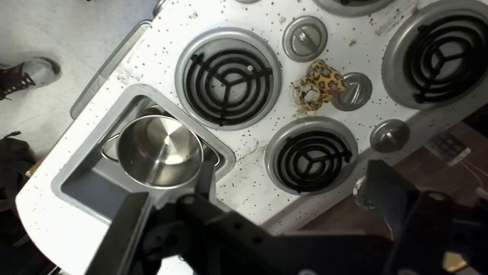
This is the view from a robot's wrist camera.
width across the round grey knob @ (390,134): 2.2 inches
